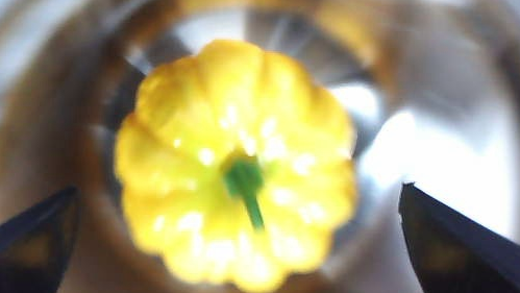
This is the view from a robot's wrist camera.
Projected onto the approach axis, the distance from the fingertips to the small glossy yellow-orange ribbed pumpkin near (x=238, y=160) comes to 1.5 cm.
